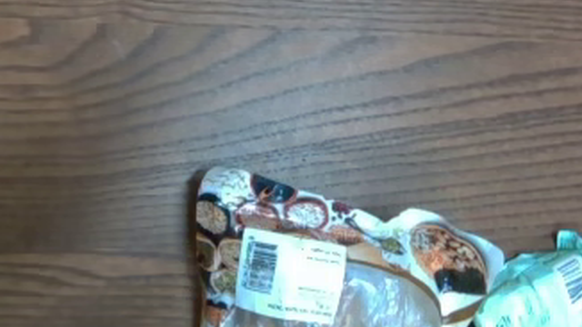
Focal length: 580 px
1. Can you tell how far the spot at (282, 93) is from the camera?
Roughly 32.0 cm.
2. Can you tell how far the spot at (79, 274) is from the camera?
Roughly 29.2 cm.
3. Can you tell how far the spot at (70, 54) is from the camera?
Roughly 29.5 cm.
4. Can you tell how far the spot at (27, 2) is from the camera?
Roughly 29.1 cm.
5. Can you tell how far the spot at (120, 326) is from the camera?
Roughly 29.5 cm.
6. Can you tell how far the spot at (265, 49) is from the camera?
Roughly 31.8 cm.
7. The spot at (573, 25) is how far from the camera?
Roughly 35.9 cm.
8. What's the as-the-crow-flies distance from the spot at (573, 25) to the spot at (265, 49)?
Roughly 17.9 cm.
